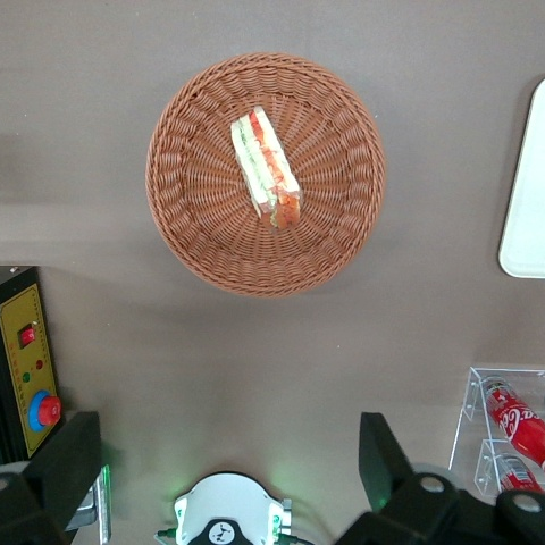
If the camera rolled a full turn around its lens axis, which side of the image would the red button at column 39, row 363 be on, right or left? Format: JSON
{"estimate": "left"}
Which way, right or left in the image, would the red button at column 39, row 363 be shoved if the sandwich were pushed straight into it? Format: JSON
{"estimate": "left"}
